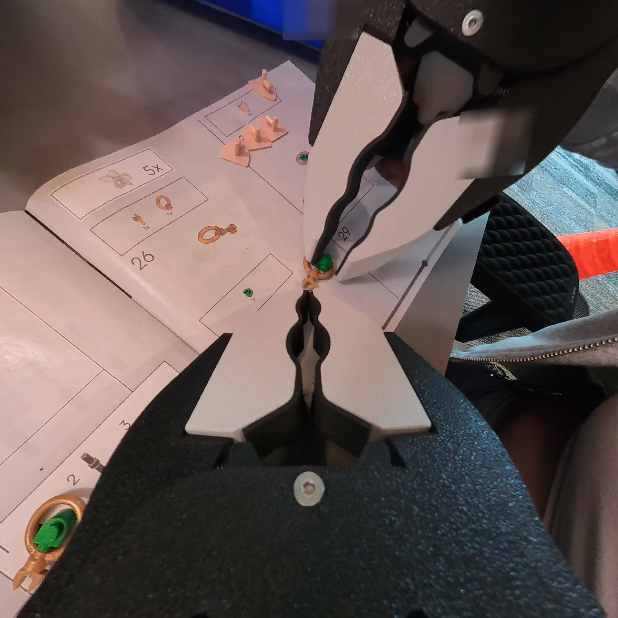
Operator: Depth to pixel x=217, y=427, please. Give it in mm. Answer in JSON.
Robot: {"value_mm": 65}
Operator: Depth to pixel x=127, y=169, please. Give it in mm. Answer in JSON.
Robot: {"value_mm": 138}
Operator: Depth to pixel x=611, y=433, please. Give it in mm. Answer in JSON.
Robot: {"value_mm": 156}
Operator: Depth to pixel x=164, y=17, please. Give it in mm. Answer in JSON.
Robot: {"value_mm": 170}
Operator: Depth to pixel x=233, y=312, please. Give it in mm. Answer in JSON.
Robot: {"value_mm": 135}
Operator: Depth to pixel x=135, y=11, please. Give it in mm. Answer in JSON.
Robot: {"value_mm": 165}
